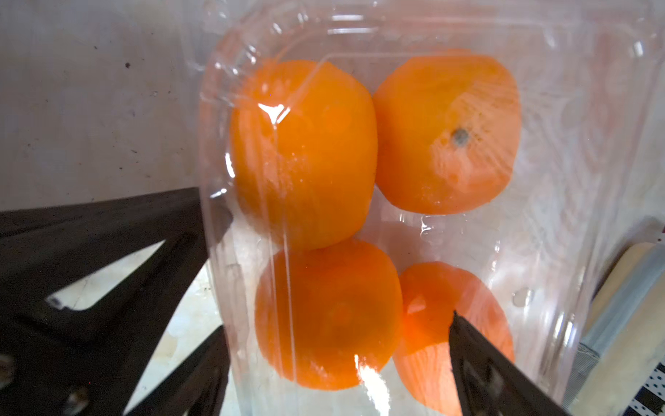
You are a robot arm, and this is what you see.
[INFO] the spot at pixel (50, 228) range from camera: 61mm
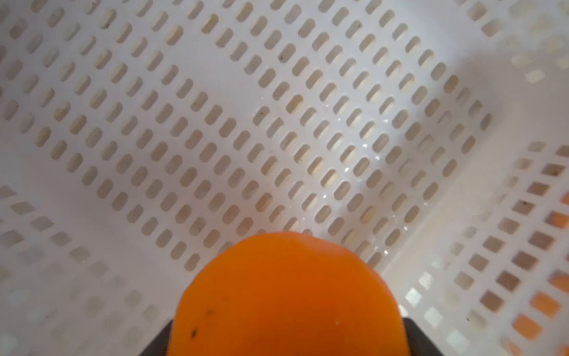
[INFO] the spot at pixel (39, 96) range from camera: 142mm
